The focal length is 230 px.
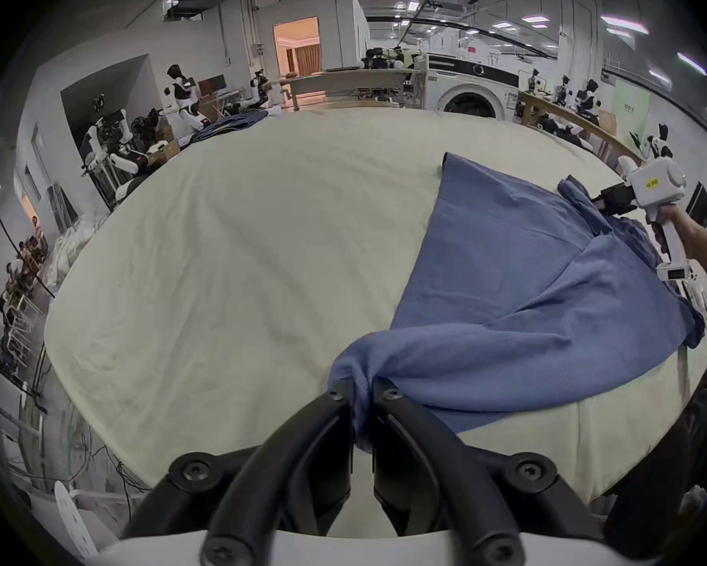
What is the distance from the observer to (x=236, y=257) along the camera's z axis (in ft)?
0.738

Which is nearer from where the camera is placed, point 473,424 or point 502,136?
point 473,424

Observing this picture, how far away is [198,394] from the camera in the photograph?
0.139 m

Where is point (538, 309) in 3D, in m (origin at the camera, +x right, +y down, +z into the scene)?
(0.163, 0.024, 0.156)

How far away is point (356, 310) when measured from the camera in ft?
0.586

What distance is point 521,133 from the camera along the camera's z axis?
0.568 meters

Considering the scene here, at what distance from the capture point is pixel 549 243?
7.95 inches

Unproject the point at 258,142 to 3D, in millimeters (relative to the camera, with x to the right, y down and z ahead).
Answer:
(-254, -369, 491)

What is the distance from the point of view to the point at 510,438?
4.13 inches

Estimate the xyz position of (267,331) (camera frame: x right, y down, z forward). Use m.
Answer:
(-0.069, 0.039, 0.171)

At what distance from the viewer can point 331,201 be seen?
273mm

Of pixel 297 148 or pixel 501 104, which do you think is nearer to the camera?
pixel 297 148

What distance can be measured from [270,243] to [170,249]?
168mm

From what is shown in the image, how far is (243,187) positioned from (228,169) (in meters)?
0.129

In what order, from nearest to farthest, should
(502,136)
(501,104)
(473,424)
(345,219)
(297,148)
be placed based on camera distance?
(473,424), (345,219), (297,148), (502,136), (501,104)

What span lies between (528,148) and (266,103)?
3.966 meters

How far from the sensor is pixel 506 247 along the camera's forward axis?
0.668 feet

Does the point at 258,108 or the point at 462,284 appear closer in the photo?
the point at 462,284

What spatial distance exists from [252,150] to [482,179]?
0.497 m

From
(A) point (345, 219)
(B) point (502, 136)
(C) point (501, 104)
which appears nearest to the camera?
(A) point (345, 219)

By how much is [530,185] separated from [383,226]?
0.282m

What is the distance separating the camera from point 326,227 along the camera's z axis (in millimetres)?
242

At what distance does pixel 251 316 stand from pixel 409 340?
0.132m
